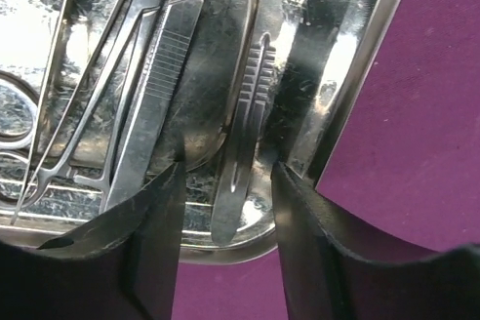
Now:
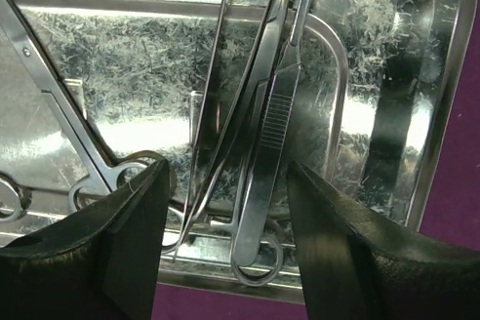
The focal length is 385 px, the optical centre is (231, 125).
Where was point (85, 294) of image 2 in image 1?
on the gripper
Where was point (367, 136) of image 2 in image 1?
[273, 88]
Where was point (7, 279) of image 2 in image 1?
on the gripper
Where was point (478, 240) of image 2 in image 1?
[367, 200]
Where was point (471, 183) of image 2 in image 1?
[372, 146]
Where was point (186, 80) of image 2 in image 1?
out of view
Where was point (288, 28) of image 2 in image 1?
out of view
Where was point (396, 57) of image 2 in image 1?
out of view
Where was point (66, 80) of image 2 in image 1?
out of view
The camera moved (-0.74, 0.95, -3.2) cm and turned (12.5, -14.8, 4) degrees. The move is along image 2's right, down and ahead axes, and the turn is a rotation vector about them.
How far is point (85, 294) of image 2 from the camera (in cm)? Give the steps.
In image 1: it moves with the camera, so can't triangulate
Estimated depth: about 6.5 cm
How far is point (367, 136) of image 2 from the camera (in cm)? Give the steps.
In image 1: (273, 88)
Lens distortion: small
With the camera's turn undone = (273, 88) rotated by (-12.5, 14.8, -4) degrees = (380, 166)
Disparity in y = 166 - 136 = 30 px
Pixels from centre = 166 - 125 = 41 px
Depth = (focal length * move down - pixels from centre * move ahead) / disparity = (385 * 0.95 - 41 * (-3.2)) / 30 = (365.75 - (-131.2)) / 30 = 496.95 / 30 = 16.6 cm
